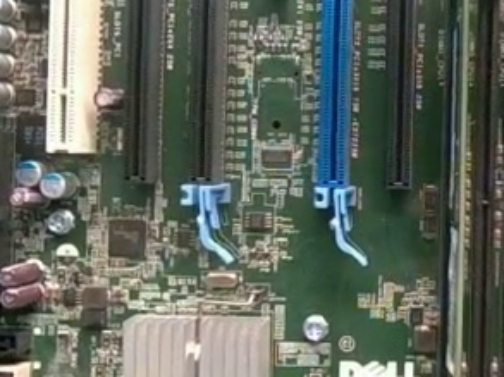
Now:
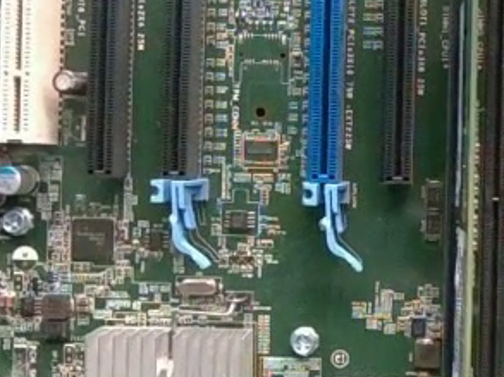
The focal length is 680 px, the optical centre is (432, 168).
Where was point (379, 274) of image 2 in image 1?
[382, 268]
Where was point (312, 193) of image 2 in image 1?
[322, 197]
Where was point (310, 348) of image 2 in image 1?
[321, 334]
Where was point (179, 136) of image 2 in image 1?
[205, 146]
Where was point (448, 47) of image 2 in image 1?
[443, 67]
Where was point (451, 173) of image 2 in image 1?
[445, 178]
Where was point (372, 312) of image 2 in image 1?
[375, 302]
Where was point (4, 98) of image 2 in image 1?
[52, 113]
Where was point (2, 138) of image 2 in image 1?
[50, 148]
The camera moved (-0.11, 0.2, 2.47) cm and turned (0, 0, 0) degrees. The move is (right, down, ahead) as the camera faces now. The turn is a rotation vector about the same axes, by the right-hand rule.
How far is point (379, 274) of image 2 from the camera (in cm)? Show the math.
In image 1: (382, 268)
Lens distortion: small
With the camera's turn undone = (382, 268) rotated by (0, 0, 0) degrees = (382, 268)
Parallax in y = 268 − 274 = -6 px, too small to triangulate
Depth ≈ 19.8 cm
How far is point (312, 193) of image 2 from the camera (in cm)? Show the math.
In image 1: (322, 197)
Lens distortion: small
With the camera's turn undone = (322, 197) rotated by (0, 0, 0) degrees = (322, 197)
Parallax in x = 322 − 312 = 10 px
Pixels from centre = 322 − 432 = -110 px
Depth = (focal length × move right − pixels from centre × move ahead) / parallax = (680 × (-0.11) − (-110) × 2.47) / 10 = (-74.8 − (-271.7)) / 10 = 196.9 / 10 = 19.7 cm
